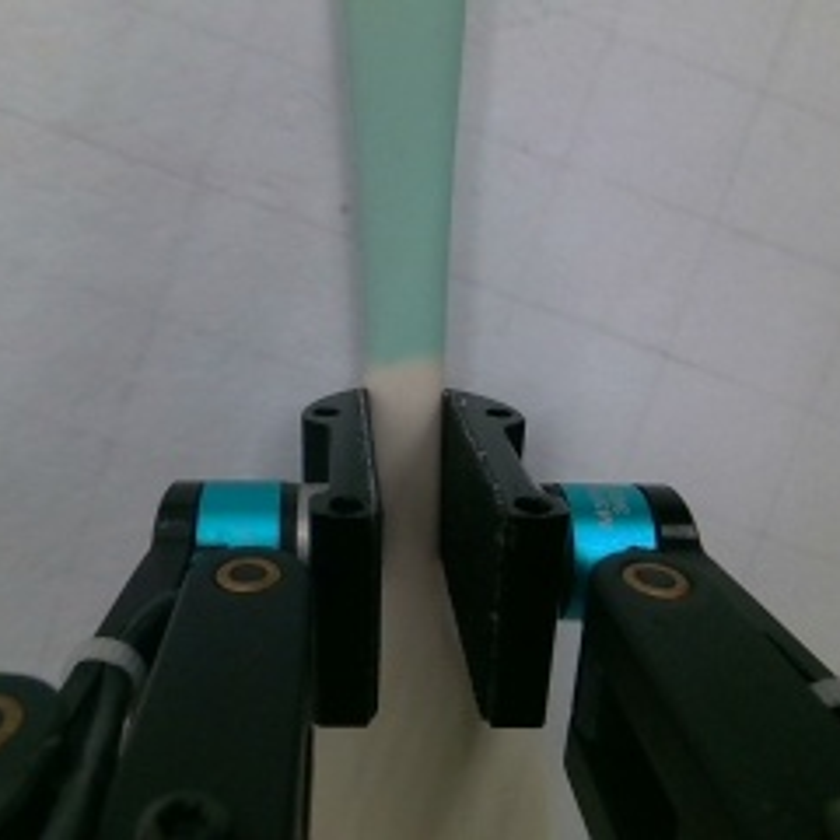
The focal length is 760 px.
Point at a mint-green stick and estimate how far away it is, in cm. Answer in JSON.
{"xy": [407, 176], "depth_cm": 9.9}
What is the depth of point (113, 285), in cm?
10.9
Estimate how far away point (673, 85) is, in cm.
10.9
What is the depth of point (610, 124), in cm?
10.9
